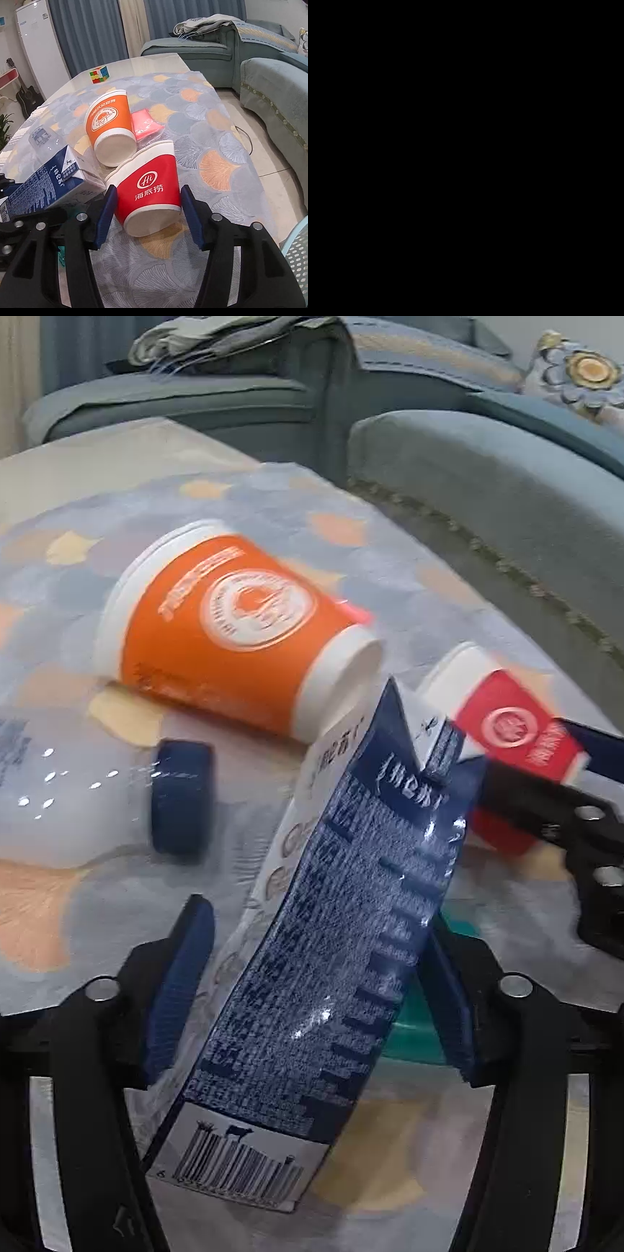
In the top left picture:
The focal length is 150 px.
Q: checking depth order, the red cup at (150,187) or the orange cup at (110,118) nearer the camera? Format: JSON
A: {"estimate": "red cup"}
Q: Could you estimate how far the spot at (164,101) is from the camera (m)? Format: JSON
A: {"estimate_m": 0.283}
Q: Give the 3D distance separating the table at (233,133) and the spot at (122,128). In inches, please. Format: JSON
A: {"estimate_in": 6.3}
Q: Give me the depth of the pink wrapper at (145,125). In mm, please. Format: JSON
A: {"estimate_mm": 207}
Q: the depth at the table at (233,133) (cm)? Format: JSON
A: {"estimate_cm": 19.8}
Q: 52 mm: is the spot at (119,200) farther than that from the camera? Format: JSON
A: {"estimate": true}
